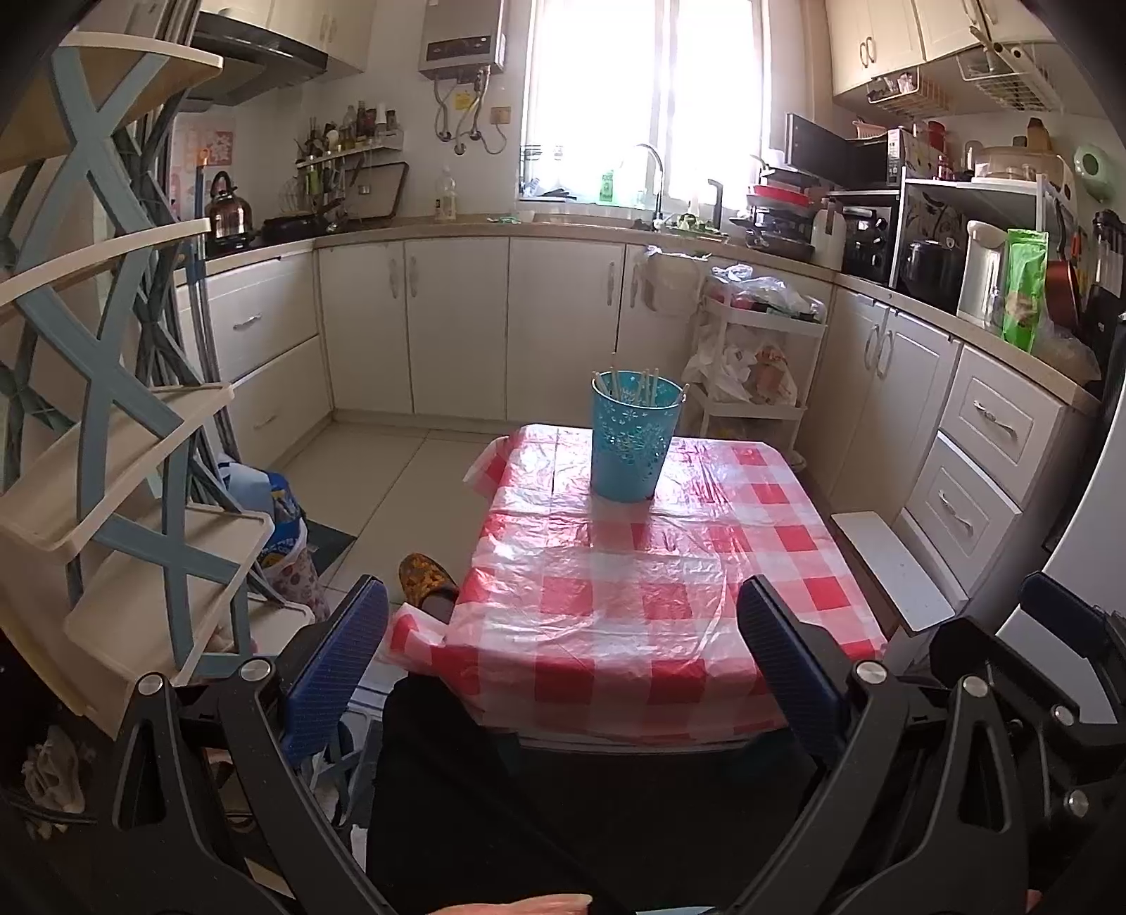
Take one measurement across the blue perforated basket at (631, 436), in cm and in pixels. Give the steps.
Actual size ≈ 10.7 cm
Edge pixels: (593, 439), (670, 440)
Apparent size = √((670 − 593)² + (440 − 439)²) = 77 px
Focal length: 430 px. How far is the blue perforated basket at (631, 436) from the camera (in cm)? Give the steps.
Distance = focal length × actual size ÷ apparent size = 430 × 10.7 ÷ 77 = 59.8 cm
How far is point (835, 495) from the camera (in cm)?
119.1
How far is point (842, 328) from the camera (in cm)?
116.5
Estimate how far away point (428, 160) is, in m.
1.54
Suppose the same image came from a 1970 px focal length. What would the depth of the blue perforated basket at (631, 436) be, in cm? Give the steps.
Distance = focal length × actual size ÷ apparent size = 1970 × 10.7 ÷ 77 = 273.8 cm
